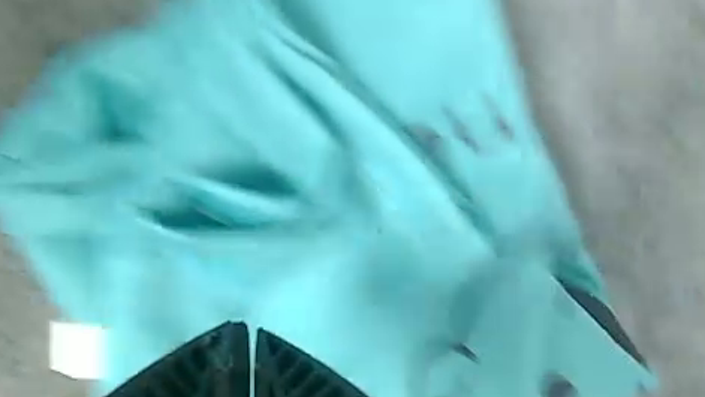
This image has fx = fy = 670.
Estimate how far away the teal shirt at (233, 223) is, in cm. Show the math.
True size ≈ 14.2 cm
Edges: (53, 297), (527, 103)
Size in the image = √((527 − 53)² + (297 − 103)²) = 512 px
Depth = focal length × true size / size in the image = 670 × 14.2 / 512 = 18.6 cm
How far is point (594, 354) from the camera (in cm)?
18.9
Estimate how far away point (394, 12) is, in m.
0.171
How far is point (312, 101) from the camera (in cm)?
17.8
